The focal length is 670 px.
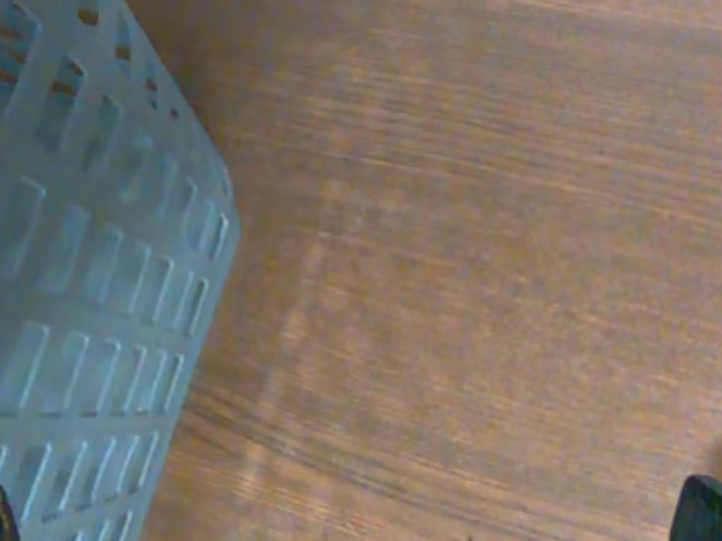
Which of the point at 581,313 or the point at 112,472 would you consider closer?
the point at 112,472

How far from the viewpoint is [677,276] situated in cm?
32.1

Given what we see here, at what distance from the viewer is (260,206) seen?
375 millimetres

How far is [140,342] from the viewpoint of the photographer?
0.271m

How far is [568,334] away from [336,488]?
0.449 feet

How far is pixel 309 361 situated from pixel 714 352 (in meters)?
0.194

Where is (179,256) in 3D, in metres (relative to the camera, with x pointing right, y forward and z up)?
(-0.079, 0.290, 0.006)

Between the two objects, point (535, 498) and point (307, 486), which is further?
point (307, 486)

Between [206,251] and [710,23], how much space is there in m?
0.282

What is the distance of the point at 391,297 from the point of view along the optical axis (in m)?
0.347

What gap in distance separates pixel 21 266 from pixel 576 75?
289 mm

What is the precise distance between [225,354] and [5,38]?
0.741 feet

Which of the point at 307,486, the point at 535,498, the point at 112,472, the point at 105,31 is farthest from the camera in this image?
the point at 307,486

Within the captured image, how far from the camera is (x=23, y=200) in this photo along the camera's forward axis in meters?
0.176

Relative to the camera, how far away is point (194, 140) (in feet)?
0.929

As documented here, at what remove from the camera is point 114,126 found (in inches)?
8.39

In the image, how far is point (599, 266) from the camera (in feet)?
1.081

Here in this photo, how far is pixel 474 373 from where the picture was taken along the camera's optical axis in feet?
1.080

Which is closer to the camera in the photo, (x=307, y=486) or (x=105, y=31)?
(x=105, y=31)

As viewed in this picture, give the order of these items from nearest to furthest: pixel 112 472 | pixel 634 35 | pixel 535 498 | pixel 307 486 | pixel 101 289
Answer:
pixel 101 289 → pixel 112 472 → pixel 535 498 → pixel 307 486 → pixel 634 35

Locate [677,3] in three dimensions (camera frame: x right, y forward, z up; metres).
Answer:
(0.166, 0.353, 0.140)

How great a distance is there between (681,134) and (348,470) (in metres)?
0.236

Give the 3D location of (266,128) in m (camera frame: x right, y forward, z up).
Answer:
(-0.055, 0.386, 0.082)
